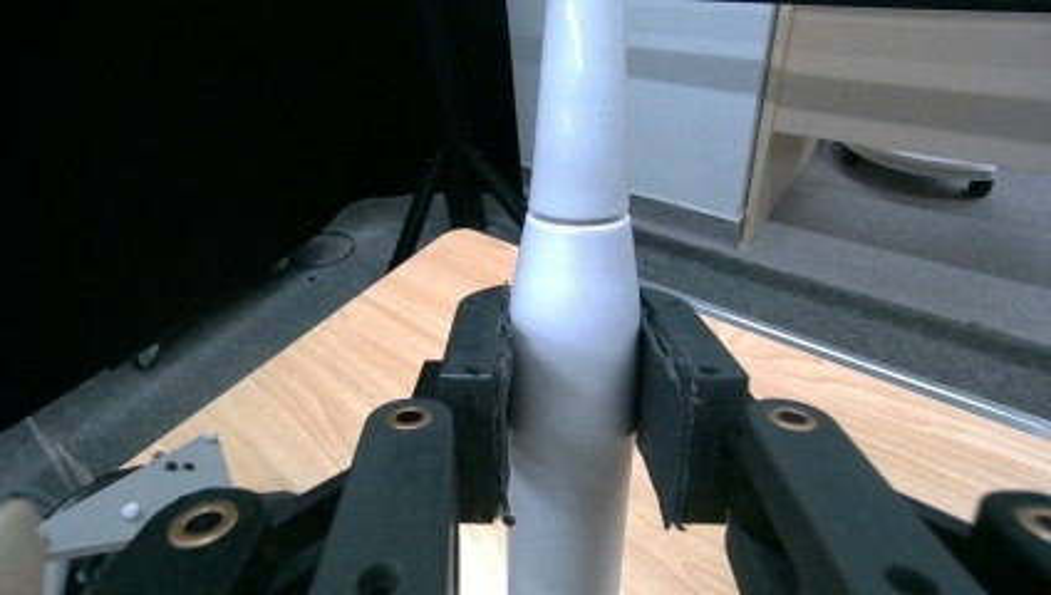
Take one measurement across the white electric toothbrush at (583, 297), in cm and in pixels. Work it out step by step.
Real span ≈ 2.1 cm
Edges: (511, 297), (638, 297)
Apparent span = 638 − 511 = 127 px
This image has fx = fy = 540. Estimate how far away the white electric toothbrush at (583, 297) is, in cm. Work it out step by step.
Depth = focal length × real span / apparent span = 540 × 2.1 / 127 = 8.9 cm
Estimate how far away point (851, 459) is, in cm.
6.1
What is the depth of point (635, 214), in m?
1.558
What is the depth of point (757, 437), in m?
0.067
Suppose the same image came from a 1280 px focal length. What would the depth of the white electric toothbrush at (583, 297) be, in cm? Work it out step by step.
Depth = focal length × real span / apparent span = 1280 × 2.1 / 127 = 21.2 cm
